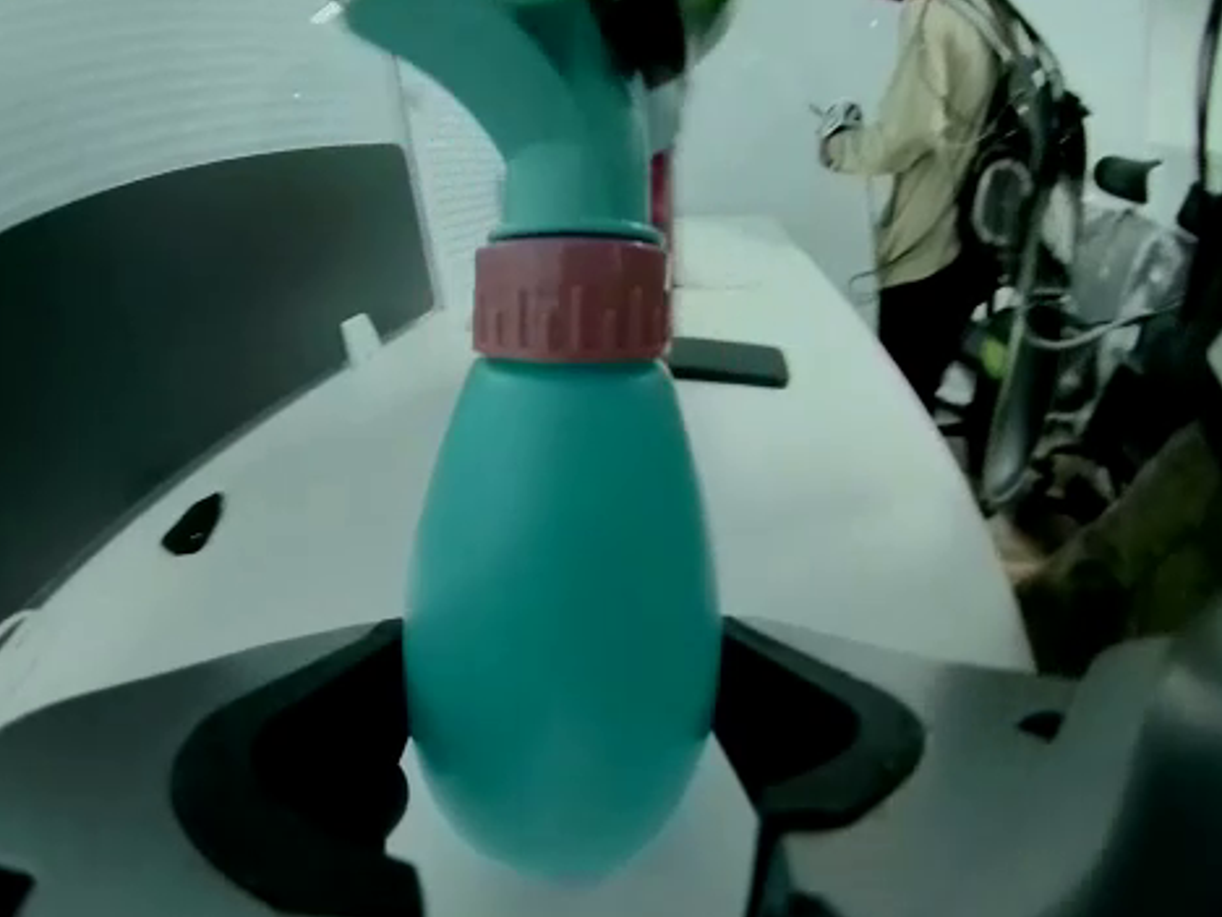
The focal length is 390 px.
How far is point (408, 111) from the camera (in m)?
0.473
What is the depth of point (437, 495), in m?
0.064
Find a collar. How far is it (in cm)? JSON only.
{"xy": [575, 296], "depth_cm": 5.4}
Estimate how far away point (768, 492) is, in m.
0.212
